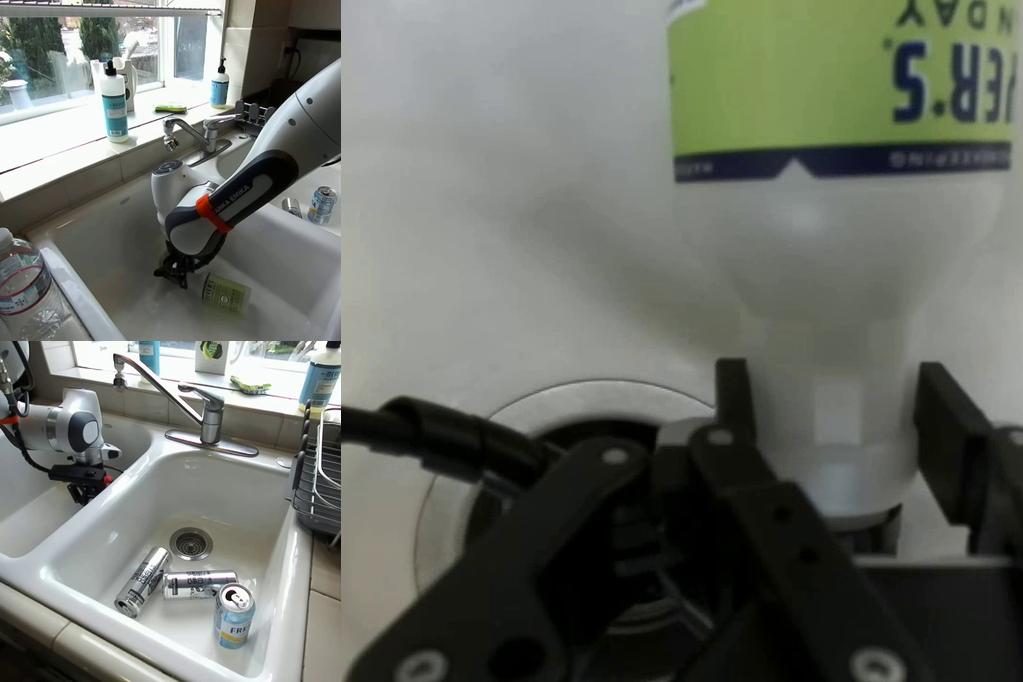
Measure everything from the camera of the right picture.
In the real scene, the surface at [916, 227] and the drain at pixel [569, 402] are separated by 113 millimetres, point to point.
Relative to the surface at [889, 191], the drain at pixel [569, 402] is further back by 82 millimetres.
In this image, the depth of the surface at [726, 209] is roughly 126 millimetres.
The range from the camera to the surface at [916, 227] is 120 millimetres.
